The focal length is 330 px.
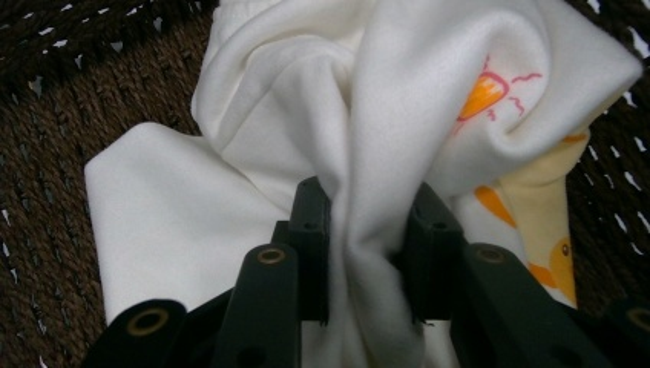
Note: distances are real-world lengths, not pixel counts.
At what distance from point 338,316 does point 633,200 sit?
0.410 feet

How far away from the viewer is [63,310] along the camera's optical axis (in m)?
0.140

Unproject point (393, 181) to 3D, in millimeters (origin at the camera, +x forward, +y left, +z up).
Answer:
(81, -17, 1)

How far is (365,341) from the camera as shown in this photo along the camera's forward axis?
87mm

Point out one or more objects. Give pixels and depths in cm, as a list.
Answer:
- cream cotton cloth (307, 115): 8.8 cm

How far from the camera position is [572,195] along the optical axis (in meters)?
0.134

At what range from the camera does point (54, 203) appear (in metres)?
0.146

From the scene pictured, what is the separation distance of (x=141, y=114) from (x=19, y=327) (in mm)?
103

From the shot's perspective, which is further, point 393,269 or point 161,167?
point 161,167

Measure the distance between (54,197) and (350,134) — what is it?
0.468 ft

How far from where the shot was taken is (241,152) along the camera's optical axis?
0.350 feet

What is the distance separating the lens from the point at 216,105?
0.339 ft

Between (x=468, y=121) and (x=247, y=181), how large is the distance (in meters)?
0.071

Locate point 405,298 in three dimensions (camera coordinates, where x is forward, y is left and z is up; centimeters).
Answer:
(8.5, -2.0, -2.9)

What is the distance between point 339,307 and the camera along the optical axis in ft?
0.282

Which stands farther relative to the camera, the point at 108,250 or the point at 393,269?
the point at 108,250

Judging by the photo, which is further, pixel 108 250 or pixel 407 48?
pixel 108 250

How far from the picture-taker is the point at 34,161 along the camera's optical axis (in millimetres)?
148
